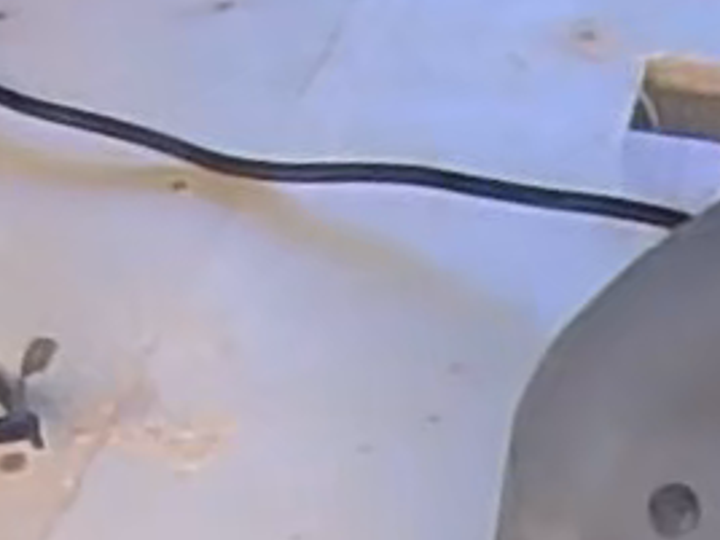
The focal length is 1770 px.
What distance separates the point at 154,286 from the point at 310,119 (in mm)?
173

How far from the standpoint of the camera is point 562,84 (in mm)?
788

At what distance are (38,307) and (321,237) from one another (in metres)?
0.12

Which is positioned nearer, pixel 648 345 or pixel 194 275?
pixel 648 345

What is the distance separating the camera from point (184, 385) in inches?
23.25

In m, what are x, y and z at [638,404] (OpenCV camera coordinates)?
(0.047, 0.023, 0.300)

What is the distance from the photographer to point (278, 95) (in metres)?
0.80

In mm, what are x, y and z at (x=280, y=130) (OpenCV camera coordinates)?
(-35, -62, 779)

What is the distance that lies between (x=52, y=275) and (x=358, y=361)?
0.12 metres

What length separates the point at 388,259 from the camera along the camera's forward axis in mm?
678

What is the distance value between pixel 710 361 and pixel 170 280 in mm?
370

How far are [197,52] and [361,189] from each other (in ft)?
0.51

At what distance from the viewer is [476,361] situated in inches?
23.68

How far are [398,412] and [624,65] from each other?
0.28 metres

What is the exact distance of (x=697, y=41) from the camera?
830mm

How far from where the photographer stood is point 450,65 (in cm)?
79.7

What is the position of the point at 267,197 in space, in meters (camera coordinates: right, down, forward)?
(-0.037, -0.029, 0.701)

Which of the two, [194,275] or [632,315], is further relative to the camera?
[194,275]

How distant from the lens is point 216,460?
55.9 centimetres

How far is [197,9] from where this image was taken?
84.5cm
